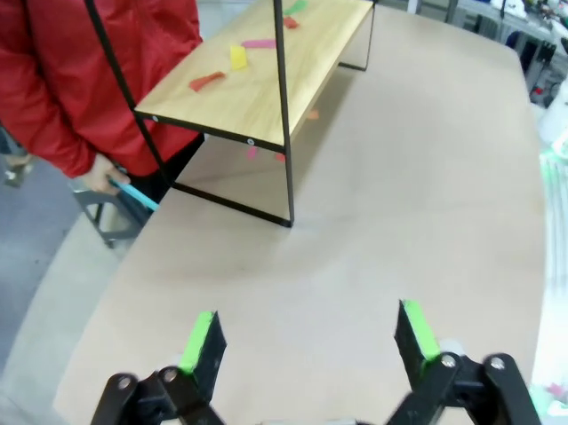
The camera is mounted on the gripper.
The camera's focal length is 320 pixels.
Input: please estimate depth for the shelf @ <267, 80>
(Unit: m) Tell me briefly.
Output: It's about 0.352 metres away.
Input: Looking at this photo, what's the depth of the surface at <320, 354> (m)? Tell me briefly.
Output: Depth: 0.347 metres.
Input: At what distance from the camera does the surface at <231, 52> appear (m)? Tell me briefly.
Output: Looks like 0.386 metres.
Input: Give the depth of the surface at <419, 91> relative to the camera. (Unit: m) Tell me briefly.
Output: The depth is 0.579 metres.
Input: From where the camera stands, is the surface at <45, 310> or the surface at <444, 379> closer? Tell me briefly.
Output: The surface at <444, 379> is closer to the camera.
Input: How far is the surface at <330, 223> from me, looking through this camera (m)? Tell me briefly.
Output: The surface at <330, 223> sits about 0.436 metres away.
